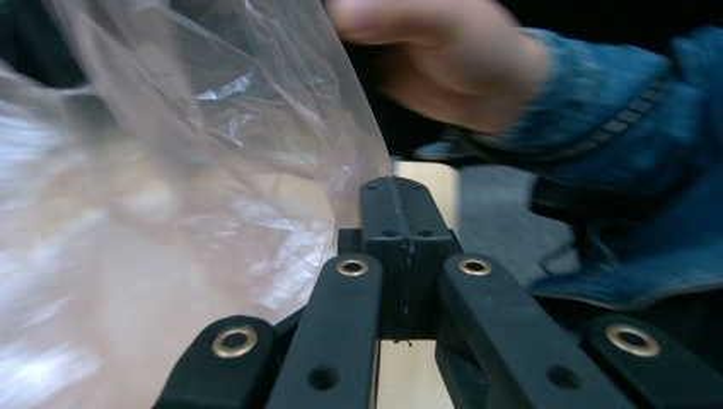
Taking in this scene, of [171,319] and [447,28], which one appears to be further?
[171,319]

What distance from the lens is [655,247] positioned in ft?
1.000

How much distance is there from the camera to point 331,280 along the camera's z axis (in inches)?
2.87

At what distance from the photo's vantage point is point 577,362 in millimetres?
52

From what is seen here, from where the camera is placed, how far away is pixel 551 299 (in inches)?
13.06

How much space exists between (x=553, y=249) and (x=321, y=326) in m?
1.266

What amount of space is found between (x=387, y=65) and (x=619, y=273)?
0.260 metres

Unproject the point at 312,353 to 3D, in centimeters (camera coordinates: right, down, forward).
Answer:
(-0.7, 2.2, 5.5)

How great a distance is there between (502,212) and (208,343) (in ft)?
4.473

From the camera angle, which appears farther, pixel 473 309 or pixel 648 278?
pixel 648 278

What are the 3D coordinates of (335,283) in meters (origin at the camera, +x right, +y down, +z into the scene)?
(-0.005, 0.015, 0.072)

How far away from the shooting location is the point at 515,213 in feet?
4.291

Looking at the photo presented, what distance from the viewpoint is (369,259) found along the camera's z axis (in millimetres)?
79

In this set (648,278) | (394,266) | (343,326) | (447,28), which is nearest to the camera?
(343,326)

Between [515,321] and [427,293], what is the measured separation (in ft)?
0.101

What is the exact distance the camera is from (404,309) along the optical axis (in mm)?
91

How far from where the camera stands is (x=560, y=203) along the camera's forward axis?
0.415m
